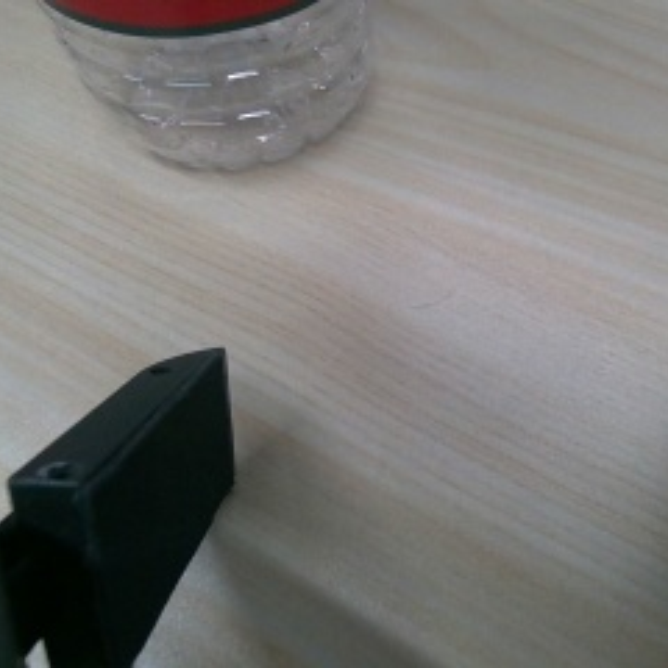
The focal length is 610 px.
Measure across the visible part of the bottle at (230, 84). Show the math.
Actual size ~ 5.5 cm
Opposite edges: (87, 84), (363, 84)
Size in the image = 363 - 87 = 276 px
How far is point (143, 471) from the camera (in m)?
0.063
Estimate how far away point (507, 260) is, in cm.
12.2
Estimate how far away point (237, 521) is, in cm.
9.8
